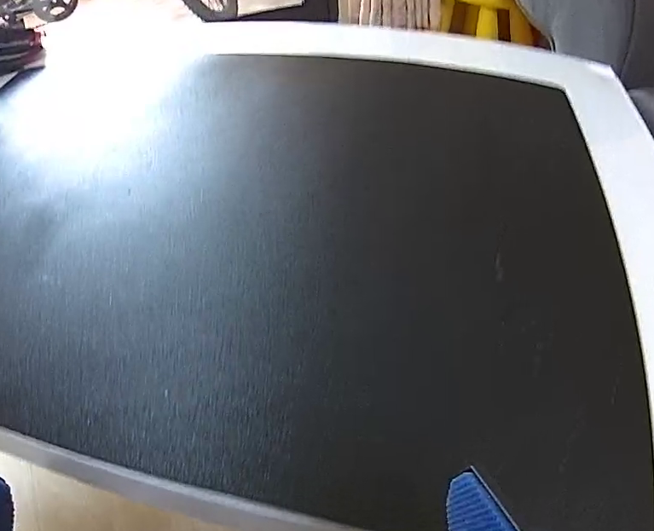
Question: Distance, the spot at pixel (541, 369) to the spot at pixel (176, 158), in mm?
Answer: 296

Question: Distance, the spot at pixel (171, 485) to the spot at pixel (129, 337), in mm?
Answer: 92

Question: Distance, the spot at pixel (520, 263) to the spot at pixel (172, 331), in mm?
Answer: 208

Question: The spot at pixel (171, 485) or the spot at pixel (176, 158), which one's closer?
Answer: spot at pixel (171, 485)

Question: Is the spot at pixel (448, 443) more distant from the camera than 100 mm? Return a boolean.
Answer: true

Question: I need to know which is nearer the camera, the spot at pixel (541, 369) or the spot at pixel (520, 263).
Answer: spot at pixel (541, 369)

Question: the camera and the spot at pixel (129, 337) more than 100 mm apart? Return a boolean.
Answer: true

